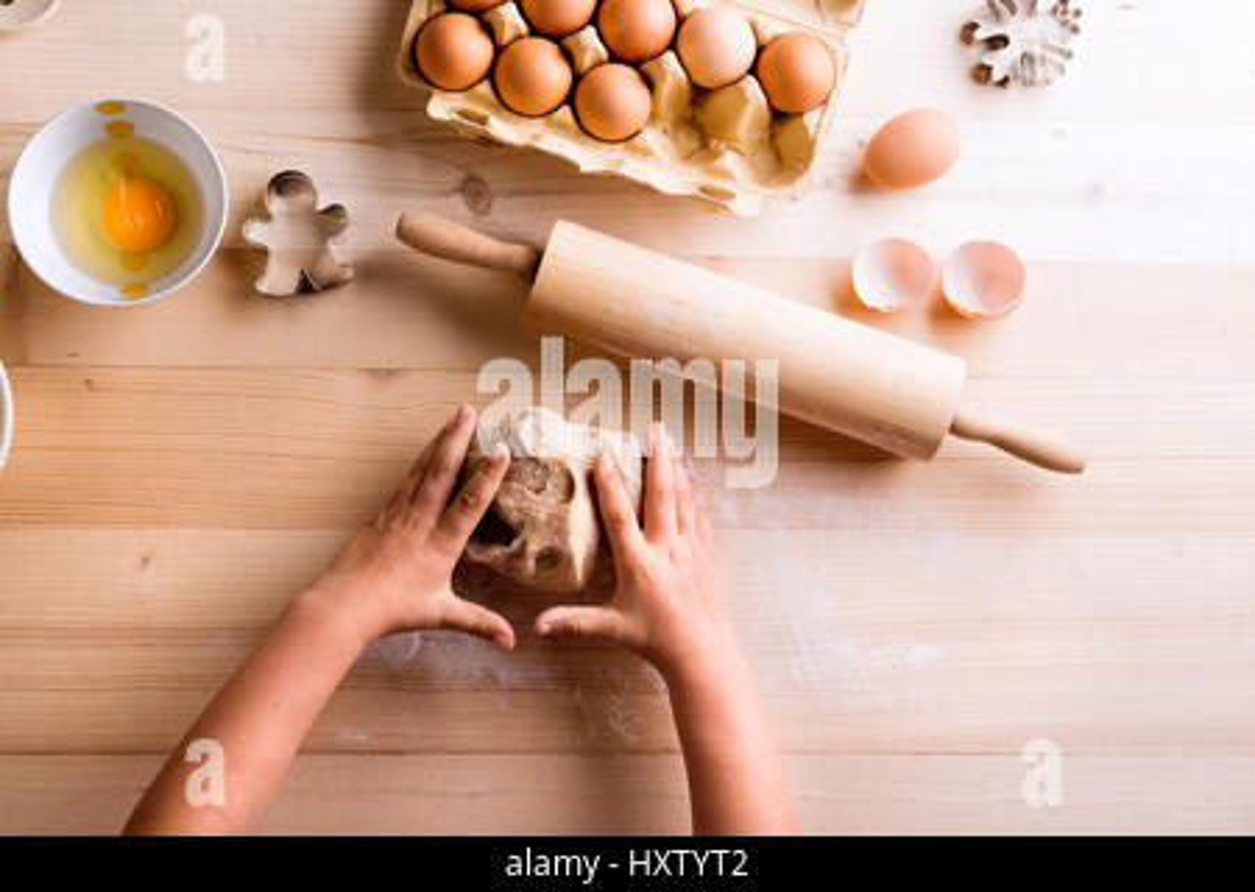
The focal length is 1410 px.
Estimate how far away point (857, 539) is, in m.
0.84
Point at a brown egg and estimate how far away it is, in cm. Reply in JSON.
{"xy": [913, 149], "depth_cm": 82.3}
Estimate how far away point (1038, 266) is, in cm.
85.8
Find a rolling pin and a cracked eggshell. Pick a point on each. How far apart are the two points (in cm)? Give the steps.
Rolling pin: at (743, 327), depth ≈ 79.0 cm
Cracked eggshell: at (983, 280), depth ≈ 84.6 cm
Offset across the image ≈ 15.2 cm
Depth offset = 84.6 - 79.0 = 5.6 cm
Distance = √(offset across the image² + depth offset²) = √(15.2² + 5.6²) = 16.2 cm
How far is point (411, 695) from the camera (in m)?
0.82
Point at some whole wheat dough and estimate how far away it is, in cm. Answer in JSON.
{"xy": [548, 497], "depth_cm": 78.5}
